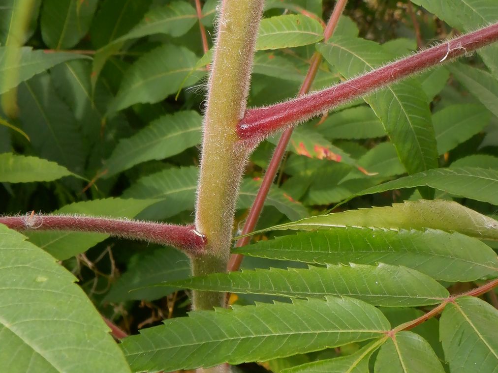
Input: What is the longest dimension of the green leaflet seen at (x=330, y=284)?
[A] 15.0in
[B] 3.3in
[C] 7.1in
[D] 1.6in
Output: [B]
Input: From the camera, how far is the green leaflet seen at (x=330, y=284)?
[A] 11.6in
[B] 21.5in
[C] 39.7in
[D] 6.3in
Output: [A]
